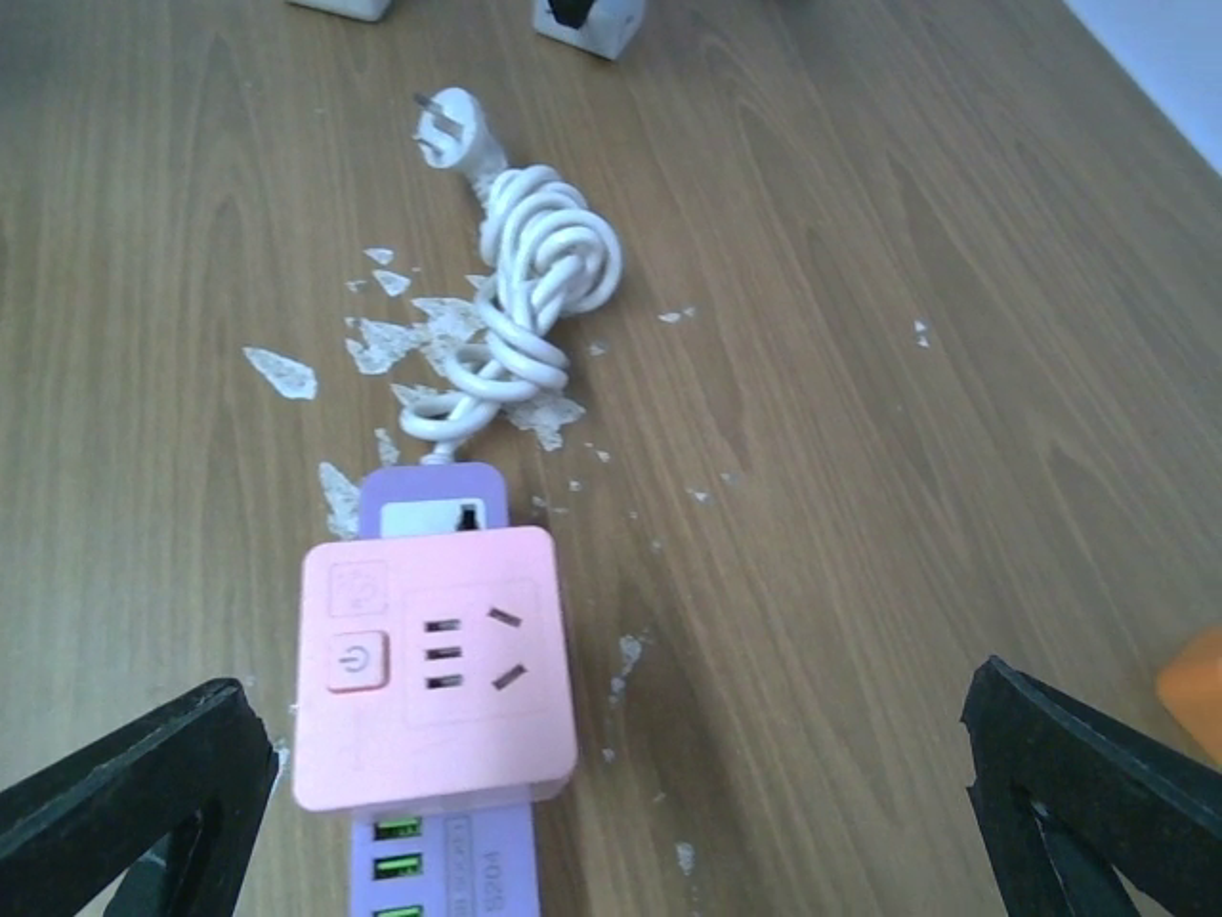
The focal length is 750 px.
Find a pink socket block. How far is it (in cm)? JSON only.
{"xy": [434, 696], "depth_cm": 16.3}
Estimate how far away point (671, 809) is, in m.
0.241
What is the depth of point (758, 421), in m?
0.321
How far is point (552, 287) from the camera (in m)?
0.293
